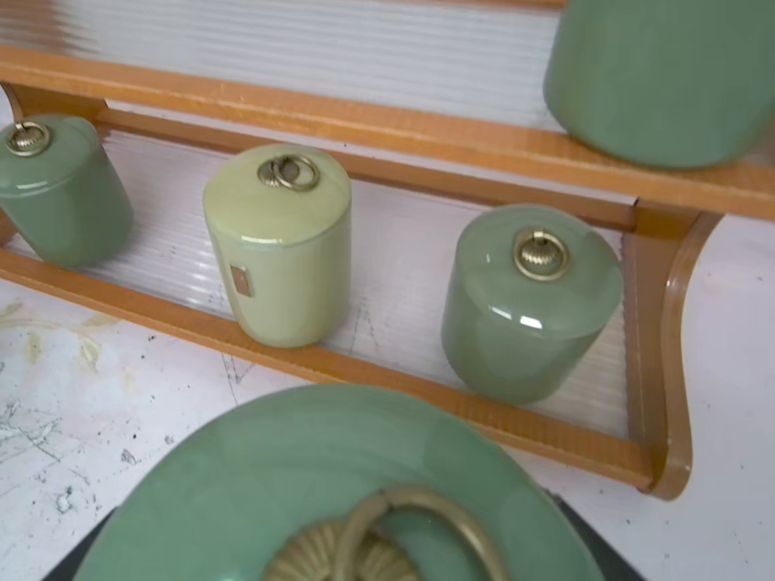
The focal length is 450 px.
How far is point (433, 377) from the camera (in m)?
0.284
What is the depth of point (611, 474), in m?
0.229
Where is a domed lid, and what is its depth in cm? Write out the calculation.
Location: (276, 196)
Edges: (203, 194), (350, 194)
Size in the image = 350 - 203 = 147 px
Actual size ≈ 7.7 cm
Depth = focal length · actual size / size in the image = 450 · 7.7 / 147 = 23.6 cm
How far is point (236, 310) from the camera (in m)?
0.270
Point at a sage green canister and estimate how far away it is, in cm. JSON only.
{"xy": [46, 173], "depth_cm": 27.7}
